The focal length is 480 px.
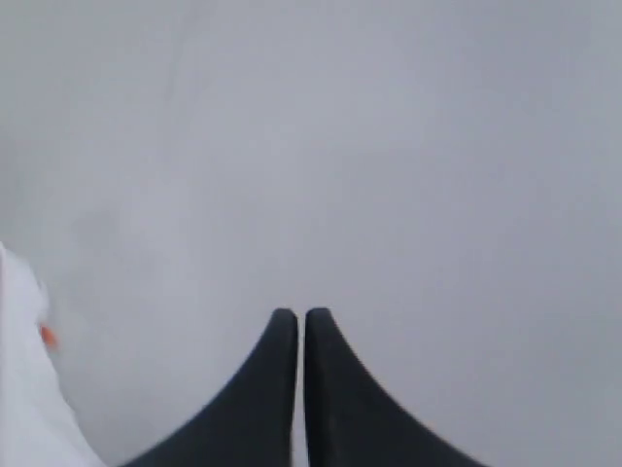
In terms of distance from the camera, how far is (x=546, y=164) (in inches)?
14.50

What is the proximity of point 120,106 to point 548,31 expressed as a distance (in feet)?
1.21

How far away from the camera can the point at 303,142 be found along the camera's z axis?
1.329 ft

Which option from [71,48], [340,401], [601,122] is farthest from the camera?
[71,48]

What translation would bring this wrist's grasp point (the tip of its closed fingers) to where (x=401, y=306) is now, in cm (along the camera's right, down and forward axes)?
(7.2, 4.1, 25.4)

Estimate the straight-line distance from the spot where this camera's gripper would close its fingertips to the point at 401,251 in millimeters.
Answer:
269

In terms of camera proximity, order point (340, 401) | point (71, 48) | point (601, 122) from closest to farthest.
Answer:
point (340, 401) → point (601, 122) → point (71, 48)

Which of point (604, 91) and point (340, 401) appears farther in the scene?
point (604, 91)

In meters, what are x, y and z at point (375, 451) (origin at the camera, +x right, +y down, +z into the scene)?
(0.008, 0.031, 0.062)

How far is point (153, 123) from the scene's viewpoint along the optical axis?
1.418 ft

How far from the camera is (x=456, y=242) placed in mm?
371

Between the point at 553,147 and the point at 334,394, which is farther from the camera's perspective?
the point at 553,147

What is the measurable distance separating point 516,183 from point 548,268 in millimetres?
67

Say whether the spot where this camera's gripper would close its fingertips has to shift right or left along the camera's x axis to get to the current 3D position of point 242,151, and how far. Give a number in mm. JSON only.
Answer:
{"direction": "left", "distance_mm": 58}

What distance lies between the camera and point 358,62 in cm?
40.6

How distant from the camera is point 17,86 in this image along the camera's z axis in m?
0.46

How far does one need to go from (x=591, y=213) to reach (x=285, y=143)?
24.2 cm

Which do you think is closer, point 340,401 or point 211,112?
point 340,401

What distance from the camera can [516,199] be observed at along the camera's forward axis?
1.208 ft

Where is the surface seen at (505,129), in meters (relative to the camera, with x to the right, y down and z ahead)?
(0.153, -0.066, 0.377)

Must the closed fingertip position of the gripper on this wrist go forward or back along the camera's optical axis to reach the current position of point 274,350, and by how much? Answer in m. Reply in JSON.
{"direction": "back", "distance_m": 0.028}

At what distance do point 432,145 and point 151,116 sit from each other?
249 millimetres

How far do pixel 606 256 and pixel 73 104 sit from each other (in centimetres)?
46.4

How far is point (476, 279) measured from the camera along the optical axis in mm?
365

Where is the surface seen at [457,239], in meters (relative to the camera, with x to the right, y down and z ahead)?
(0.114, 0.020, 0.371)

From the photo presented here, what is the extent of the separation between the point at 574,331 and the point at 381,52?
262 millimetres

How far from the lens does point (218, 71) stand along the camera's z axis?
427 mm
